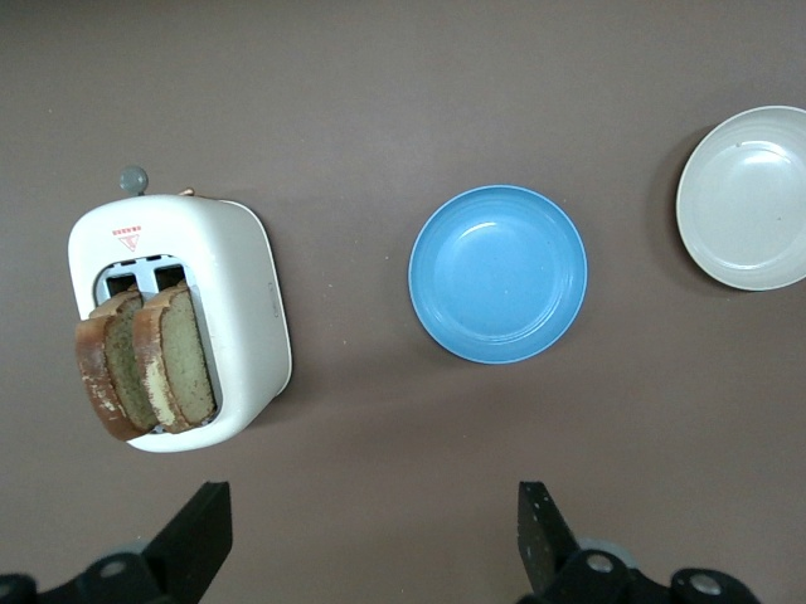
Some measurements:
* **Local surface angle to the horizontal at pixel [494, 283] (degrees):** 1
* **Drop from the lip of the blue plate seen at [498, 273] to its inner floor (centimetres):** 1.7
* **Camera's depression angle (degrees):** 83
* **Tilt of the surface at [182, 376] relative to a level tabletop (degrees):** 85
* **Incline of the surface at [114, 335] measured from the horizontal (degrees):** 86
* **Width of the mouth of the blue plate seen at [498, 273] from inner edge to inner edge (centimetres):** 18.7
